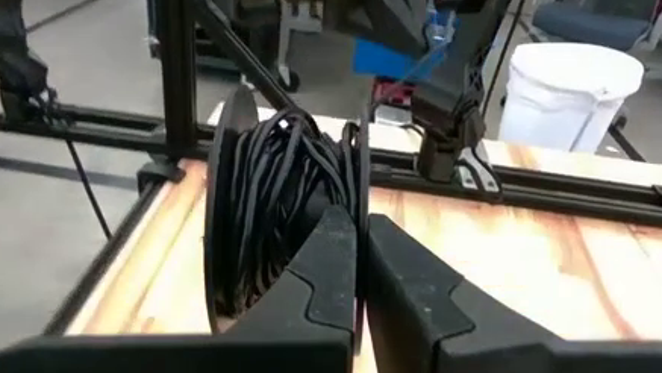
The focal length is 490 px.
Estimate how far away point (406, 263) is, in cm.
7.8
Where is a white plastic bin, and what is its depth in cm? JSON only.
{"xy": [574, 79], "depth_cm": 161.4}
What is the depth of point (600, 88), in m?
1.592
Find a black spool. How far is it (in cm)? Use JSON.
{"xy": [247, 257], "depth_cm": 11.6}
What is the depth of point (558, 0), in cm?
284.9
